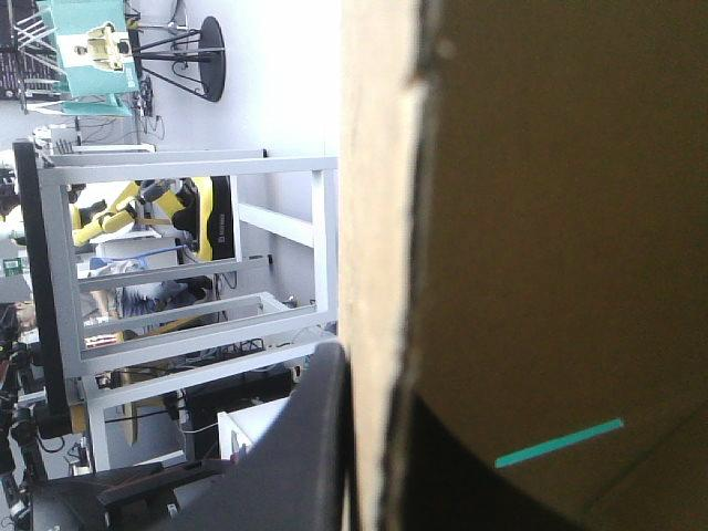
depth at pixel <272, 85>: 2.79 m.
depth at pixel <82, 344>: 1.68 m.
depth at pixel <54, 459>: 1.78 m.
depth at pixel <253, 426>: 1.72 m.
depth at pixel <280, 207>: 2.83 m.
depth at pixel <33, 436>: 1.65 m.
